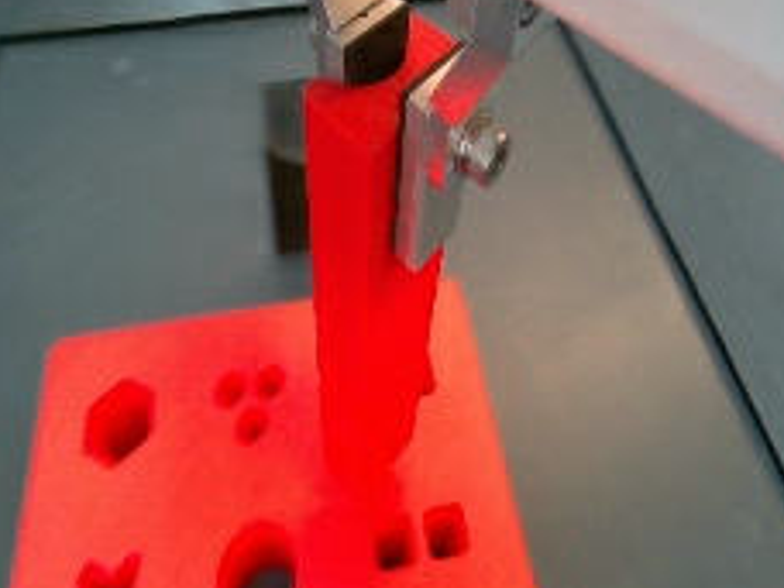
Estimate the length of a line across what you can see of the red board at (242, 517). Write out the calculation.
Real span ≈ 22.8 cm
Edge pixels: (25, 517), (514, 517)
Apparent span = 514 - 25 = 489 px
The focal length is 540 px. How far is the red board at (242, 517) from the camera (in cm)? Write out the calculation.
Depth = focal length · real span / apparent span = 540 · 22.8 / 489 = 25.2 cm
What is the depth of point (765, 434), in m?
0.33
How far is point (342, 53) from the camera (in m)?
0.12
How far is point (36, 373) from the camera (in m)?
0.34
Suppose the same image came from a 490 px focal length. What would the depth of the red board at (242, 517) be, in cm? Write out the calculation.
Depth = focal length · real span / apparent span = 490 · 22.8 / 489 = 22.8 cm
